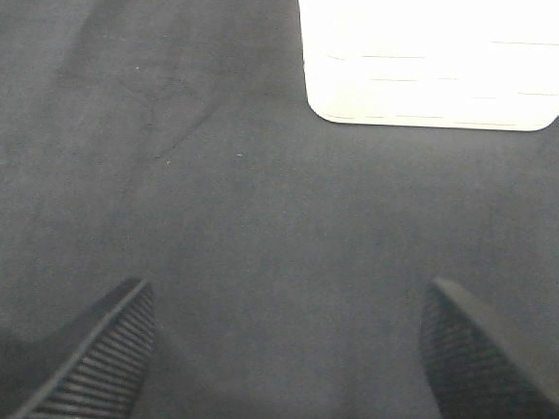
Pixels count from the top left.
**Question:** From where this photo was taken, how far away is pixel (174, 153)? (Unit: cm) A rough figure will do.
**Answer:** 42 cm.

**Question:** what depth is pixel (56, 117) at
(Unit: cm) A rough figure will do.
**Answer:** 44 cm.

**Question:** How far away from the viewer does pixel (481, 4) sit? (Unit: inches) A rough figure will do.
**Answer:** 12 in.

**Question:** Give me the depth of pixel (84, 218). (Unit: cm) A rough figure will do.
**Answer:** 39 cm.

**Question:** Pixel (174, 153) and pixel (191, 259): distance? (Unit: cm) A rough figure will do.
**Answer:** 10 cm.

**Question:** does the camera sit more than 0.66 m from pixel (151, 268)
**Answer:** No.

